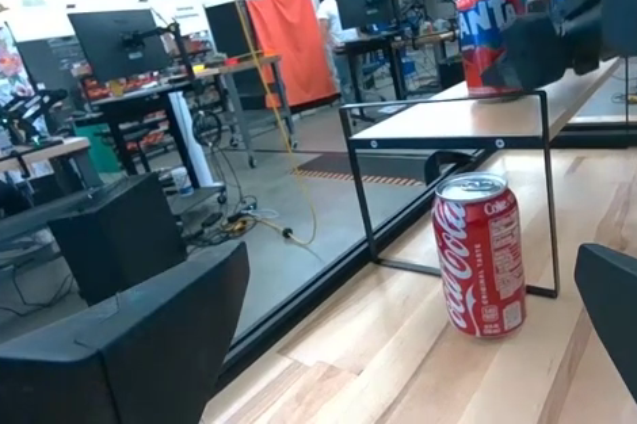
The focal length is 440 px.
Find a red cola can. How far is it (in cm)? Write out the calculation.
Position in the image: (481, 271)
Edges: (471, 172), (485, 336)
Apparent span = √((485 - 471)² + (336 - 172)²) = 165 px
True span ≈ 12.9 cm
Depth = focal length × true span / apparent span = 440 × 12.9 / 165 = 34.4 cm
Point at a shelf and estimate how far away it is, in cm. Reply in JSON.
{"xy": [499, 117], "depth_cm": 39.5}
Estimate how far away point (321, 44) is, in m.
5.071
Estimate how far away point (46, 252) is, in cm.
309.8
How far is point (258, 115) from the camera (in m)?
5.599
